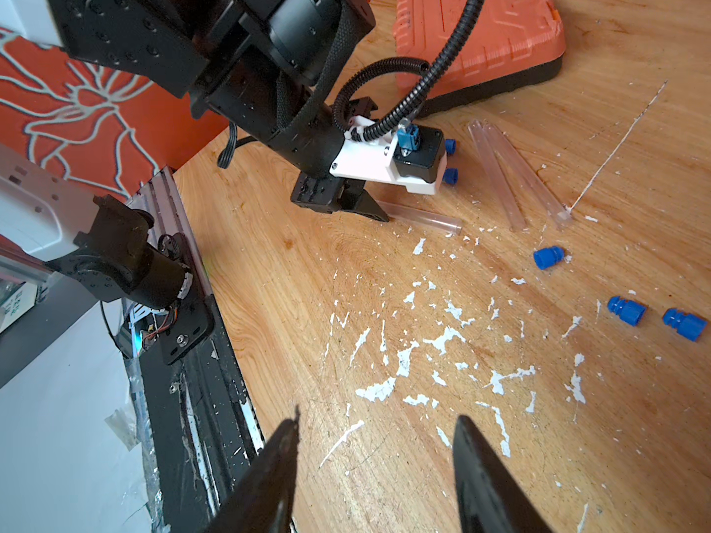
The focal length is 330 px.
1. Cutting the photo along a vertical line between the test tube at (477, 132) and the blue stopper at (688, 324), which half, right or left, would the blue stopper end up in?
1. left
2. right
2.
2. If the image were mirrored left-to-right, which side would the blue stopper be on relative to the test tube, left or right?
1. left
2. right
1.
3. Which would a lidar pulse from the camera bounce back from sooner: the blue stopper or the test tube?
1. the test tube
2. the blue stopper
2.
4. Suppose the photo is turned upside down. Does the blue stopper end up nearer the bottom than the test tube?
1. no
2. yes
1.
